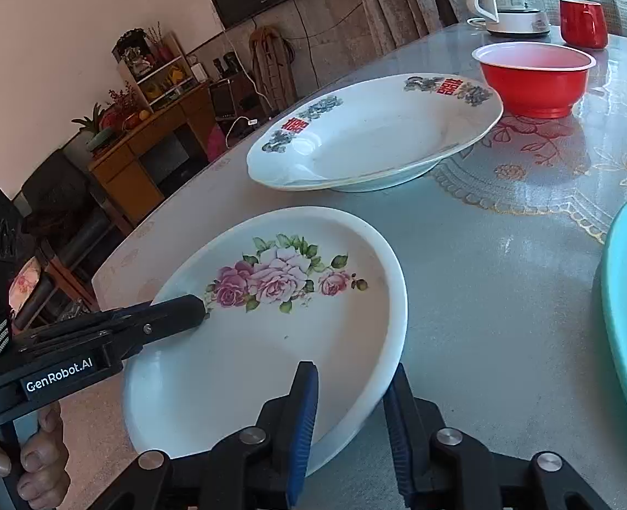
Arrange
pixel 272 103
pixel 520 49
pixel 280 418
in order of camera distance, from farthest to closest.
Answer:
pixel 272 103
pixel 520 49
pixel 280 418

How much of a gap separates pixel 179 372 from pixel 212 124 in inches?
106.99

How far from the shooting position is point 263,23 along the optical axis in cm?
160.7

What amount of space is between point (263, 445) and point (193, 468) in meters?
0.020

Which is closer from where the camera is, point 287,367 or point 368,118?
point 287,367

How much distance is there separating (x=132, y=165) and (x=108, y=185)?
250mm

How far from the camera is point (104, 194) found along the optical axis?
7.314ft

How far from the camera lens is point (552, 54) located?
0.228 m

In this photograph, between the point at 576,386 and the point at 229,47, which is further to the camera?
the point at 229,47

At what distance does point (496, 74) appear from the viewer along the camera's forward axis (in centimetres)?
22.0

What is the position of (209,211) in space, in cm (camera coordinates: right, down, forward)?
(-10.2, -4.3, 31.7)

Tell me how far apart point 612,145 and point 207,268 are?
31.1 centimetres

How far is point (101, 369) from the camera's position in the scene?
11.5cm

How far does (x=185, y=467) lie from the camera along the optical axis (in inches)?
2.67

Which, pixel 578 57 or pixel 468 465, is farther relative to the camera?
pixel 578 57

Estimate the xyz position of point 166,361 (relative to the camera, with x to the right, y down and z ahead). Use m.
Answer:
(-0.085, 0.059, 0.173)

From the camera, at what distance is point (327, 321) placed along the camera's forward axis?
6.25 inches

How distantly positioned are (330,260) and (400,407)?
9.7cm

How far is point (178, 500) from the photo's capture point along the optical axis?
6.1cm

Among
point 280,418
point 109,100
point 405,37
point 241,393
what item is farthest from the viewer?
point 109,100

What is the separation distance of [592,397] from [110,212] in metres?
2.777

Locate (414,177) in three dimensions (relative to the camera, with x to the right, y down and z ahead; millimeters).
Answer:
(67, -53, 216)

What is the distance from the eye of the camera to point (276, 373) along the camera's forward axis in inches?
6.05
